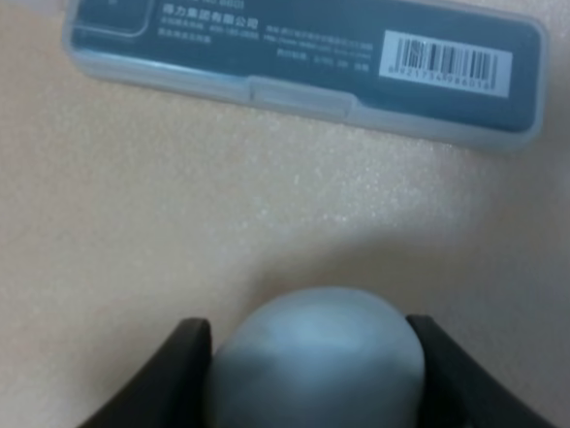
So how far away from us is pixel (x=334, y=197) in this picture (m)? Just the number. 0.166
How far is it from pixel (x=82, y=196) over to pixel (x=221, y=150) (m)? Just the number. 0.040
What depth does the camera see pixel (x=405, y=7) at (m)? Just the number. 0.165
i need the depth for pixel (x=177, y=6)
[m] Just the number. 0.161
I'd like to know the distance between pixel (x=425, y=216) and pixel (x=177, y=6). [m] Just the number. 0.089
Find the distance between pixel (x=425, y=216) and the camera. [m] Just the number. 0.165
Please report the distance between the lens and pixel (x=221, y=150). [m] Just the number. 0.168
